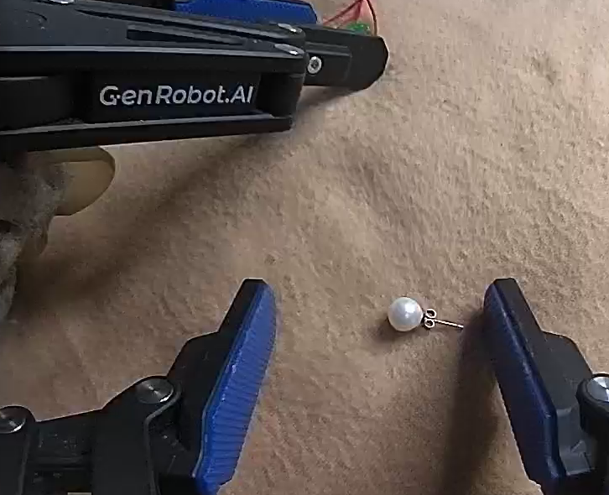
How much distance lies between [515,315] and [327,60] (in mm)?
89

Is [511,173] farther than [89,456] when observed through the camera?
Yes

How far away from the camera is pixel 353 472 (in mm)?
113

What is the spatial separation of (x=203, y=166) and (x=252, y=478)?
3.89 inches

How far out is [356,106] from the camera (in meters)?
0.162

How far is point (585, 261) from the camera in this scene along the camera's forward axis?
118 millimetres

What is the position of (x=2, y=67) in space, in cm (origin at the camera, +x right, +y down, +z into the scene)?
(-5.2, -2.7, 7.2)

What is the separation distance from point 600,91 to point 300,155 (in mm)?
99

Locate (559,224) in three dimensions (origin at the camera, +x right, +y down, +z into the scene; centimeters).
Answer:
(6.7, -0.4, 12.5)

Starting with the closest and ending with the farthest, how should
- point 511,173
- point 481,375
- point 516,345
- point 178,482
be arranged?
1. point 178,482
2. point 516,345
3. point 481,375
4. point 511,173

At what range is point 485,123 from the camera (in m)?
0.146

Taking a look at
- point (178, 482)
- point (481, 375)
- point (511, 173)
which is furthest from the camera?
point (511, 173)

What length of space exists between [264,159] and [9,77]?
0.315 ft

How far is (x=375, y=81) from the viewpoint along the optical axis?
0.543ft

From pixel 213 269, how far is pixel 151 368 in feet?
0.112

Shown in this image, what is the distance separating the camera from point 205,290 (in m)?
0.146

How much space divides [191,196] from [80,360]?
6.4 centimetres

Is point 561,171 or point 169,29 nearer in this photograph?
point 169,29

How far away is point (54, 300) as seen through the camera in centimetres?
16.0

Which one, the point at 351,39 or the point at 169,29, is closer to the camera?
the point at 169,29

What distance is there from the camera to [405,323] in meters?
0.123

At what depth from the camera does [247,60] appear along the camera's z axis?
0.095 metres

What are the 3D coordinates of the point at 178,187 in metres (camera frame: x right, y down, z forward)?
(-0.042, -0.019, 0.167)
